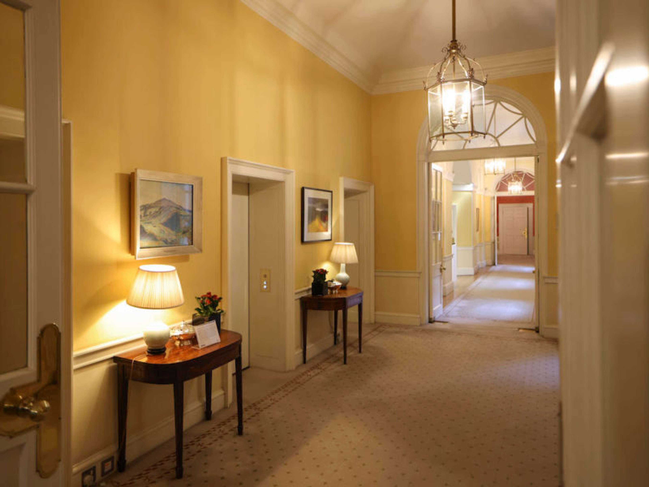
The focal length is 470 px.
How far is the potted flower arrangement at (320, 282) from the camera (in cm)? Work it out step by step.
Opposite edges: (319, 268), (319, 295)
Actual span ≈ 33.1 cm
Span in the image = 295 - 268 = 27 px
Distance = focal length · actual span / span in the image = 470 · 33.1 / 27 = 576.2 cm
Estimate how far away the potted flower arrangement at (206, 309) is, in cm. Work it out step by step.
Opposite edges: (219, 295), (219, 332)
Actual span ≈ 29.9 cm
Span in the image = 332 - 295 = 37 px
Distance = focal length · actual span / span in the image = 470 · 29.9 / 37 = 379.8 cm
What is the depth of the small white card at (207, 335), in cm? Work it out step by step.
Opposite edges: (196, 338), (218, 332)
Actual span ≈ 17.6 cm
Span in the image = √((218 - 196)² + (338 - 332)²) = 23 px
Distance = focal length · actual span / span in the image = 470 · 17.6 / 23 = 359.7 cm
